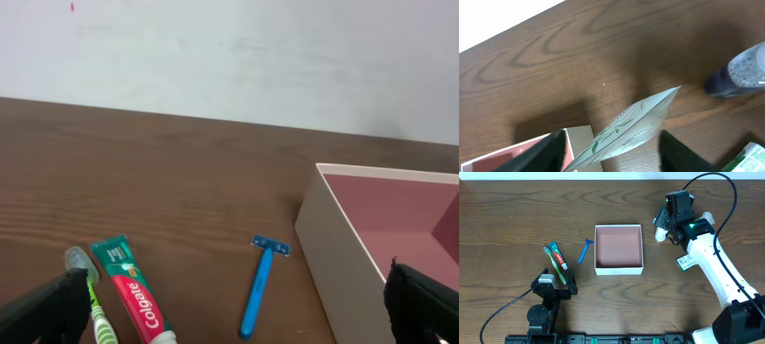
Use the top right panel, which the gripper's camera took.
Q1. Depth estimate for the small bottle at 742,69, please. I need it in mm.
A1. ~164 mm

Q2. From the camera, how far is the spot at 620,11? I need it in mm.
A2. ~331 mm

Q3. Tell me: the spot at 502,21 or the spot at 601,82, which is nearer the camera?
A3. The spot at 601,82

Q4. Is the spot at 639,154 more distant from the camera than 400 mm? Reply YES or NO.
A4. NO

